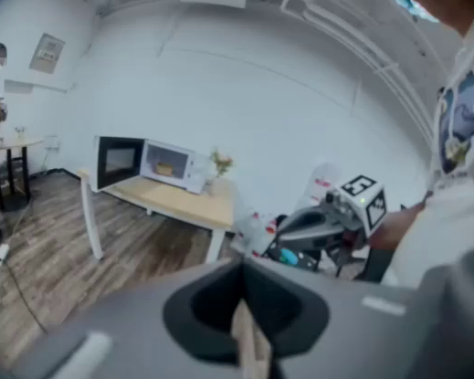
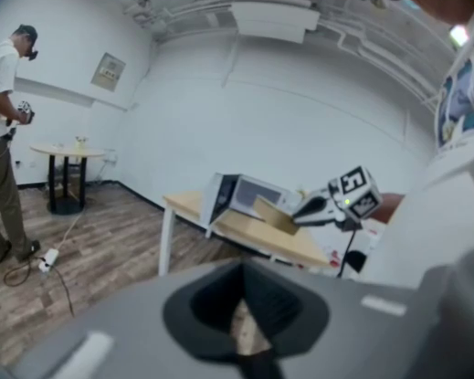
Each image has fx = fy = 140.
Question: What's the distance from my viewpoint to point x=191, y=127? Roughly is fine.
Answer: ~1.77 metres.

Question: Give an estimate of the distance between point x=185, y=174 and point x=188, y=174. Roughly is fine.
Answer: ~0.06 metres.

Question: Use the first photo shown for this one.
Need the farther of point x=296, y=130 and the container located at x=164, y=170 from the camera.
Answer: Point x=296, y=130.

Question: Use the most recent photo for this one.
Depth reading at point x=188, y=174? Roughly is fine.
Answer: ~1.84 metres.

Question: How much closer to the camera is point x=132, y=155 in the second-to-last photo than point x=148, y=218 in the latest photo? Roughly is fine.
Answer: 1.03 metres.

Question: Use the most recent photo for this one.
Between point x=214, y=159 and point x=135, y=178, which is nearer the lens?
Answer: Point x=214, y=159.

